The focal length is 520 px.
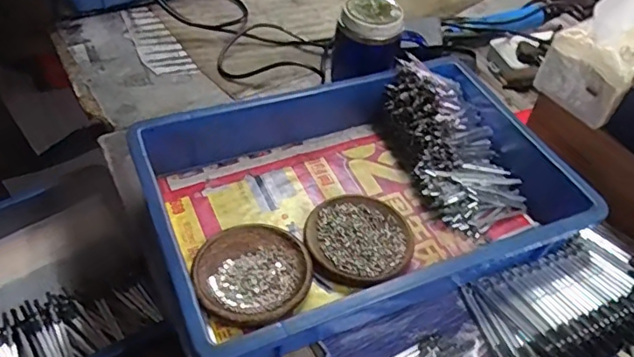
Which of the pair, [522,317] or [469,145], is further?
[469,145]

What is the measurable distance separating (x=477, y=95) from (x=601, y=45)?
0.531ft

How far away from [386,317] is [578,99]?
320 millimetres

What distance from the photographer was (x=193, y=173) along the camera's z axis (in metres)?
0.608

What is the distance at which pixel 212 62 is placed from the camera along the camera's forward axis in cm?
75.8

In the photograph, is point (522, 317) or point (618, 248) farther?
point (618, 248)

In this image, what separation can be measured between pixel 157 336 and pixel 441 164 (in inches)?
14.91

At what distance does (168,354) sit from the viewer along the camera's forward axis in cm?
88.4

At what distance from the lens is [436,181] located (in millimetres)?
598

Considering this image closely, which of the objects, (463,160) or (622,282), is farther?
(463,160)

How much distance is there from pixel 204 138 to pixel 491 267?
1.133 ft

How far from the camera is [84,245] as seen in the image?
0.725m

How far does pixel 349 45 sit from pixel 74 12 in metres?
0.423

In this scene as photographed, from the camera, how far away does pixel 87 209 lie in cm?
73.4

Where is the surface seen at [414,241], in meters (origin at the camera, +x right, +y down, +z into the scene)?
(0.104, 0.068, 0.562)

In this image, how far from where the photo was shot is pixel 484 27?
80.8 centimetres

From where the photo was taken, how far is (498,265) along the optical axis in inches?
21.75

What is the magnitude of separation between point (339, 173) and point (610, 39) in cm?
31.9

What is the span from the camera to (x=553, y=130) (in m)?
0.626

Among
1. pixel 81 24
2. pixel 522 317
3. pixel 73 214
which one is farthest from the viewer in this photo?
pixel 81 24

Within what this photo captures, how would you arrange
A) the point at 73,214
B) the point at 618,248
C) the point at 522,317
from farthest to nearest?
the point at 73,214 → the point at 618,248 → the point at 522,317

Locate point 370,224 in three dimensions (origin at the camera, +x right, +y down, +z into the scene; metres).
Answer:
(0.059, 0.051, 0.576)

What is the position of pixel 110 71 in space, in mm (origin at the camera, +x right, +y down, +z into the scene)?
(-289, -150, 734)
